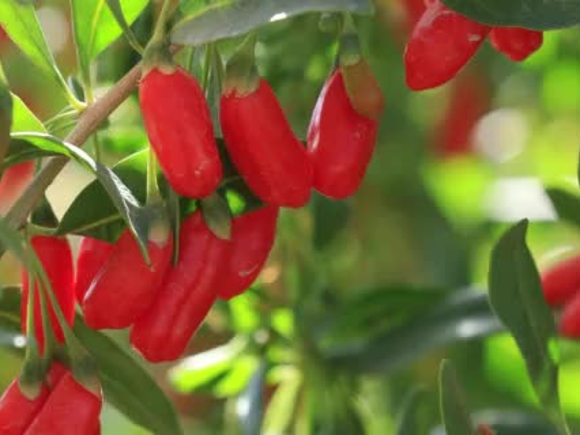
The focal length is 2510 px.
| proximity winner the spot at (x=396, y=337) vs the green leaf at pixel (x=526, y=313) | The green leaf at pixel (x=526, y=313). |
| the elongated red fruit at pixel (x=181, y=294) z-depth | 0.333m. |
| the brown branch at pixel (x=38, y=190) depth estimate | 0.336m. |
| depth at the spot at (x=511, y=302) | 0.363m. |
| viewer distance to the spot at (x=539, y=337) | 0.369m. |
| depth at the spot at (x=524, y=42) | 0.338m. |
